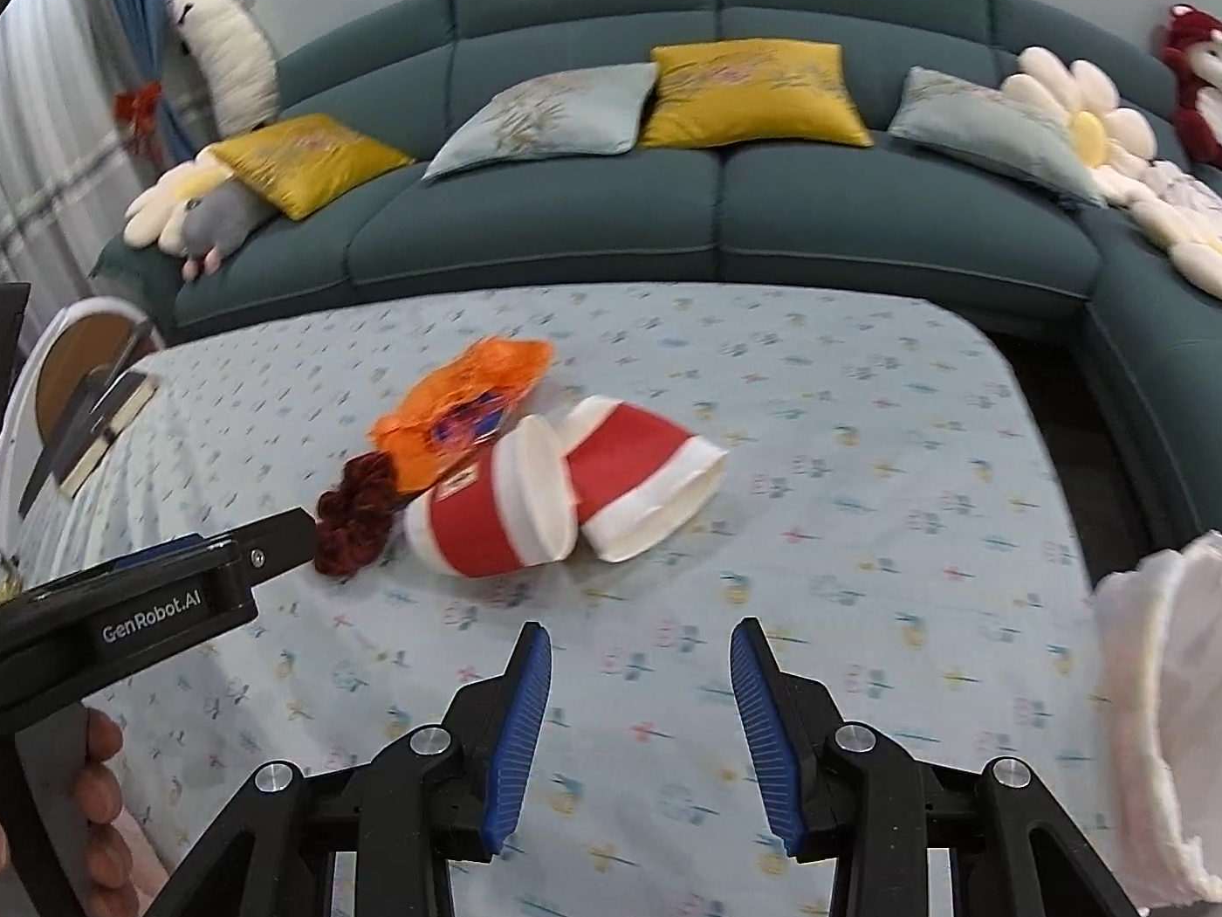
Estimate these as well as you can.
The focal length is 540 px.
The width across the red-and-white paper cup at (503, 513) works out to 6.1 cm.
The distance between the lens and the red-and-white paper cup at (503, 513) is 26.0 cm.
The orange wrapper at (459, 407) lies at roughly 37.6 cm from the camera.
